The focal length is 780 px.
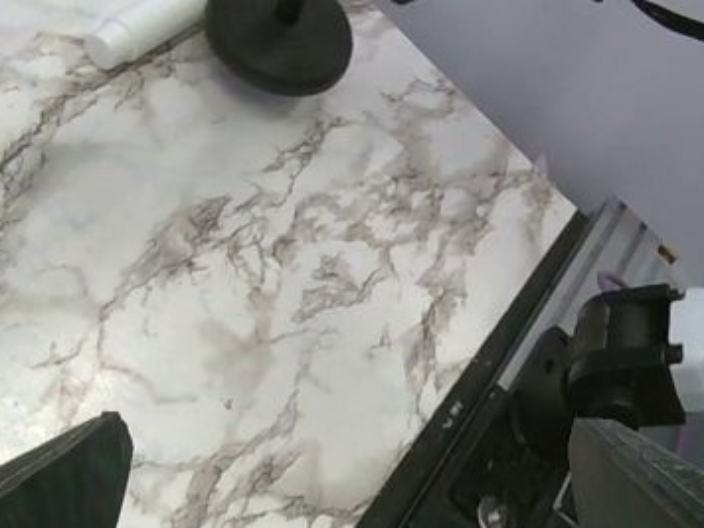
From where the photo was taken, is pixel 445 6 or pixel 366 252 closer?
pixel 366 252

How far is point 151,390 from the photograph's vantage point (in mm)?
449

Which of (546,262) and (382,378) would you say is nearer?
(382,378)

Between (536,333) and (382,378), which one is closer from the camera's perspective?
(382,378)

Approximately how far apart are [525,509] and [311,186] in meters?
0.283

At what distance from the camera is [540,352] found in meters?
0.616

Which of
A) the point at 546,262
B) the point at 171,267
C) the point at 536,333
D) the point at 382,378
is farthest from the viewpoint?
the point at 546,262

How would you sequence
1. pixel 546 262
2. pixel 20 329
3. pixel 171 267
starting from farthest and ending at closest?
pixel 546 262
pixel 171 267
pixel 20 329

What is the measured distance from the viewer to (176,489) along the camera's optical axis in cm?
42.5

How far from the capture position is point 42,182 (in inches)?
19.19

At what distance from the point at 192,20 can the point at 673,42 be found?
401 millimetres

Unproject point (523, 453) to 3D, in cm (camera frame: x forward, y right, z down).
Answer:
(54.7, 12.4, 13.8)

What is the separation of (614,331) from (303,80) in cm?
28.2

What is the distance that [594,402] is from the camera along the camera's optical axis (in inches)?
18.43

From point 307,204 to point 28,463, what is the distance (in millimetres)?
474

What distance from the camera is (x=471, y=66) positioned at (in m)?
0.781

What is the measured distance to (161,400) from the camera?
0.449 metres

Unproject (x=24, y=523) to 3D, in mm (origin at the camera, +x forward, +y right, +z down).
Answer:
(103, -44, 35)

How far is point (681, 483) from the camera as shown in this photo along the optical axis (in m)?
0.101

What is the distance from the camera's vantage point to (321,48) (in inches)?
23.55

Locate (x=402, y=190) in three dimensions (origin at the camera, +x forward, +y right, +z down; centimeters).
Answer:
(64.0, 4.2, -5.9)

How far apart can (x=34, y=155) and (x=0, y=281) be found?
94 millimetres

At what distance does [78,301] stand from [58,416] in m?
0.072
